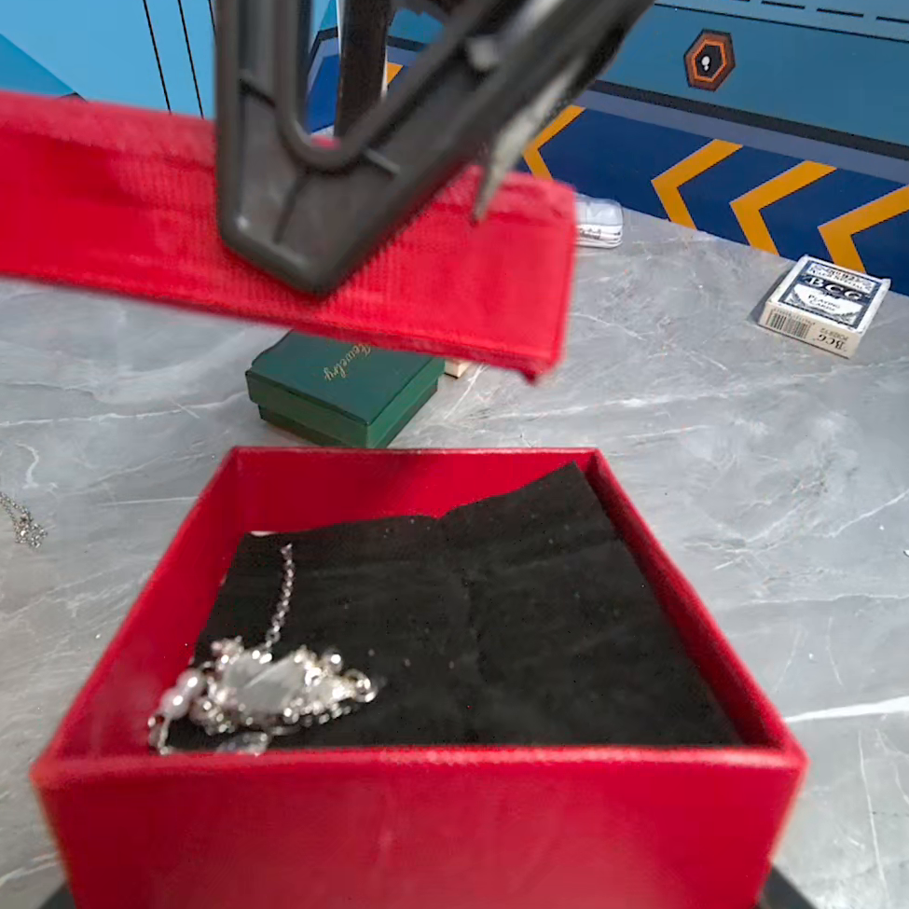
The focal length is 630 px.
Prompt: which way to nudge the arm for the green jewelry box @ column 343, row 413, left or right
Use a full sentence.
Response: To bring the tool in line with the green jewelry box @ column 343, row 413, nudge it left.

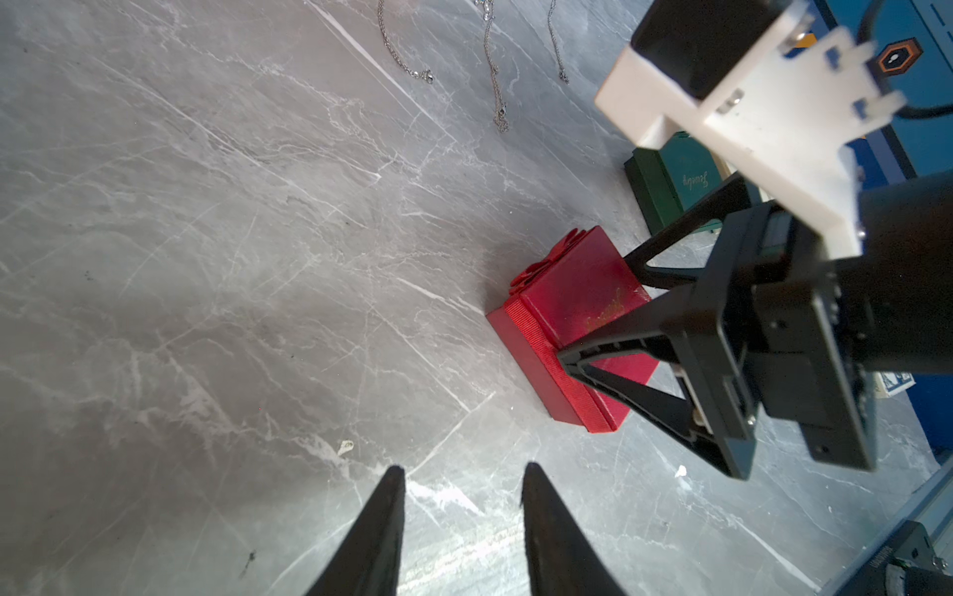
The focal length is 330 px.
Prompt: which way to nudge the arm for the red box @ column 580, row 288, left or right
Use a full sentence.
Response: To bring the tool in line with the red box @ column 580, row 288, nudge it right.

